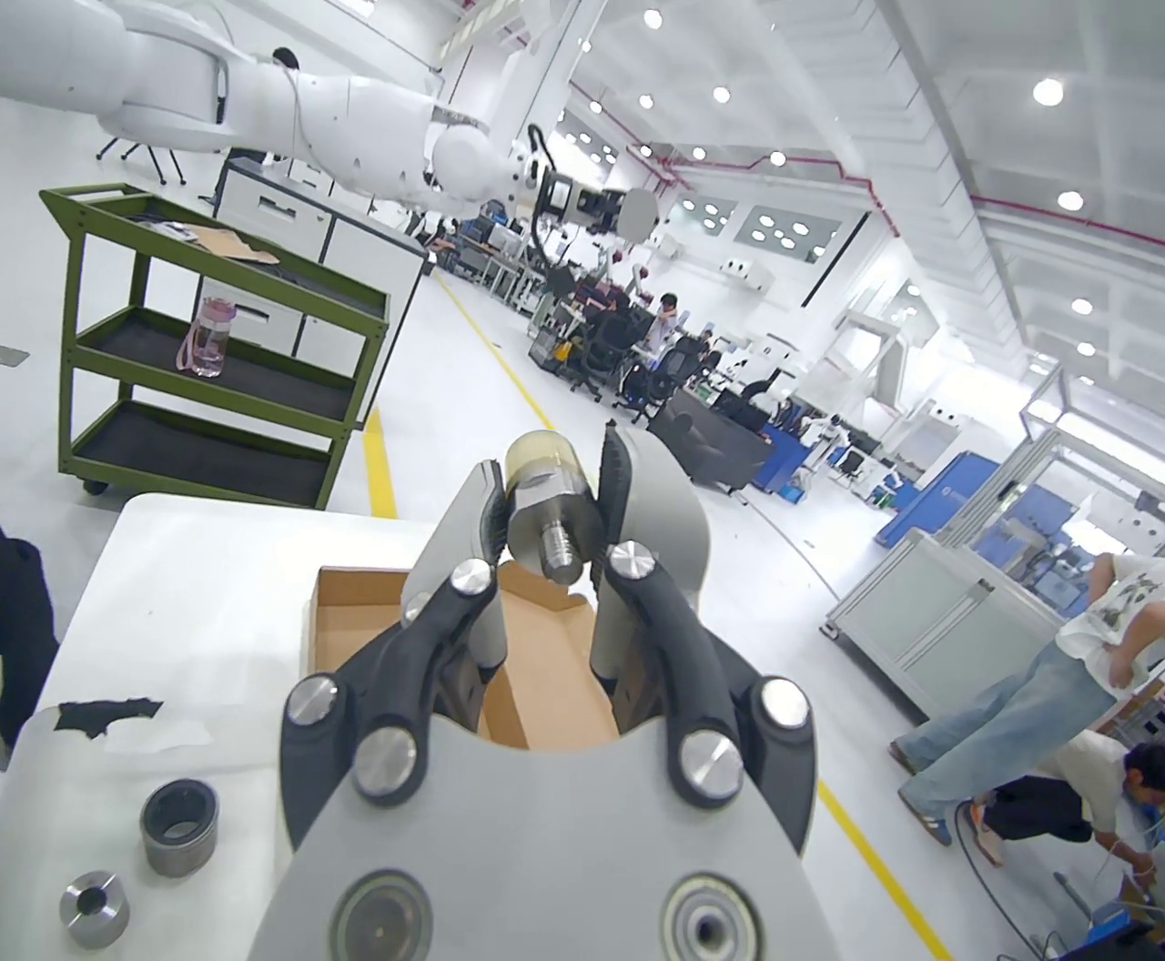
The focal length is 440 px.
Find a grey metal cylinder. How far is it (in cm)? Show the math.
Location: (179, 815)
Edges: (141, 828), (217, 828)
Size in the image = 217 − 141 = 76 px
Physical size ≈ 5.0 cm
Depth = focal length × physical size ÷ size in the image = 440 × 5.0 ÷ 76 = 28.9 cm
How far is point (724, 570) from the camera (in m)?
2.483
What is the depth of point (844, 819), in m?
1.367
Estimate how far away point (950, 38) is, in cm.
233.4
